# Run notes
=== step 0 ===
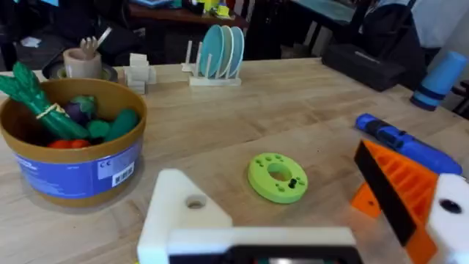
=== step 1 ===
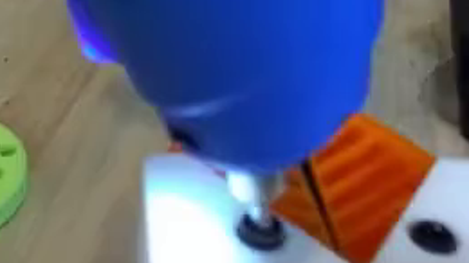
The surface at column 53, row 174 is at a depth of 0.38 m.
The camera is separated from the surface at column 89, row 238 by 0.35 m.
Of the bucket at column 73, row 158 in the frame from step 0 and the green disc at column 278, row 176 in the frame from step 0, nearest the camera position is the bucket.
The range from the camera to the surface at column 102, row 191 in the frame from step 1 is 0.38 m.
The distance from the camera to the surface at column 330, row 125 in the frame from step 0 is 0.58 m.
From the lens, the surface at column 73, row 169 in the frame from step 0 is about 0.25 m away.
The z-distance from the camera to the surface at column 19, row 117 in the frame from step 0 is 0.28 m.
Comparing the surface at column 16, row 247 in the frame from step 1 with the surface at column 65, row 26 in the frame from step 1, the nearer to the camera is the surface at column 16, row 247 in the frame from step 1.
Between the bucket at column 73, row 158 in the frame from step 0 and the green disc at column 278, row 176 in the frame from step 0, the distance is 0.28 m.
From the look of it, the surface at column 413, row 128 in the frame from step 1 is 0.46 m from the camera.
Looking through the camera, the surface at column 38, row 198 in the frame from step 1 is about 0.37 m away.
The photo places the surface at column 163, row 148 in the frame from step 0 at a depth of 0.41 m.
